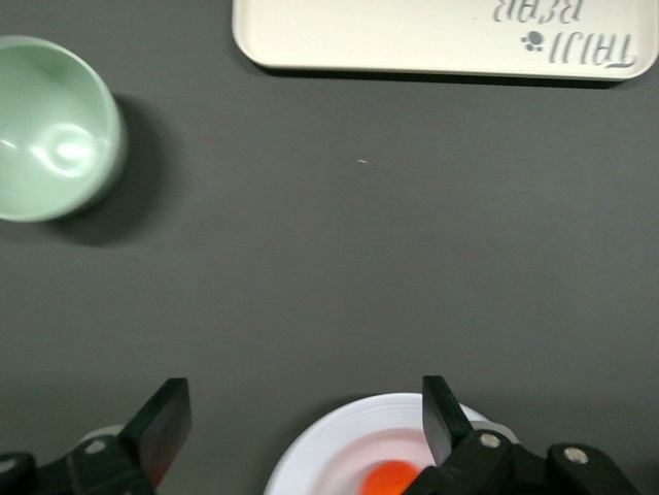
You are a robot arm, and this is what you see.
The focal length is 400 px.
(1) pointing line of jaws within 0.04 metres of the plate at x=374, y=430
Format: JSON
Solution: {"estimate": false}
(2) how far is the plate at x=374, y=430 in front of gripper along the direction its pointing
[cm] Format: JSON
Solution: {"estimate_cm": 14.9}
